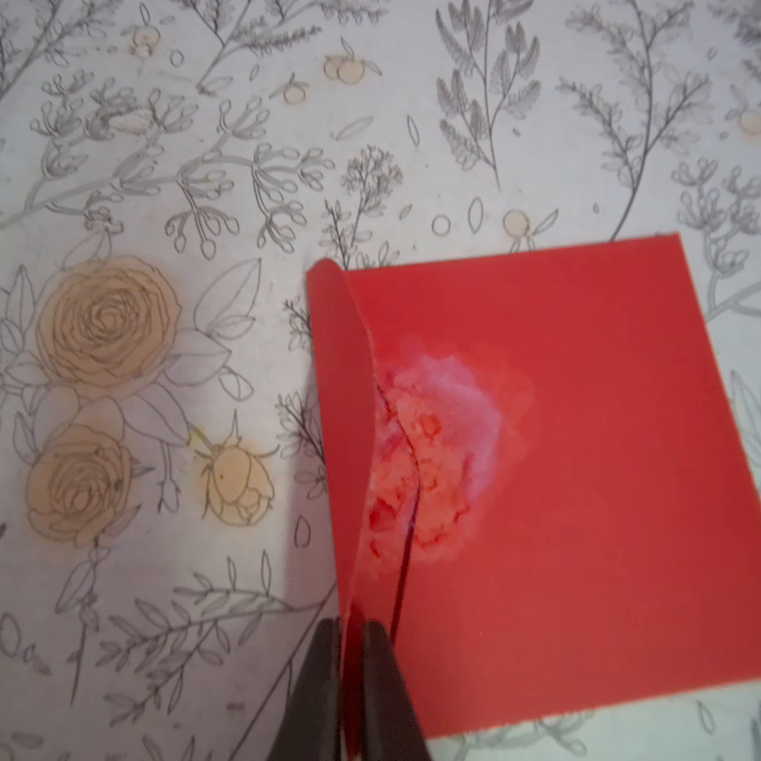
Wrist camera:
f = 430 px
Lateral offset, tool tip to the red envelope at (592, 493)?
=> Right by 0.058 m
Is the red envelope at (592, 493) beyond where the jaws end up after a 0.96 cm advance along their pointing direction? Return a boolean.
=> True
